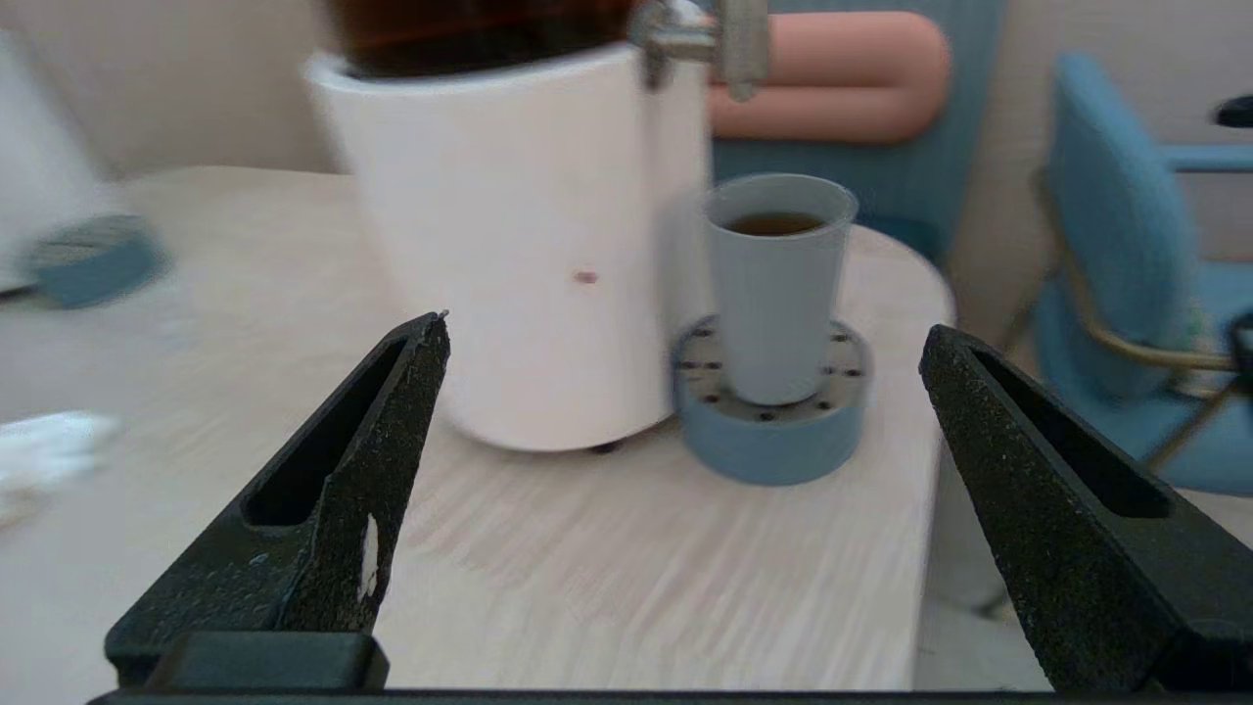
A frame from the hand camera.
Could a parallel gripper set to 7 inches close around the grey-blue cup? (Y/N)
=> Y
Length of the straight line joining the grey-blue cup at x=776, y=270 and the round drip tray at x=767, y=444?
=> 4.2 inches
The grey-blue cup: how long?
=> 5.2 inches
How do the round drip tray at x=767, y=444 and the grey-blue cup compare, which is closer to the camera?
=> the grey-blue cup
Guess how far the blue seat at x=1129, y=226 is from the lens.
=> 26.2 inches
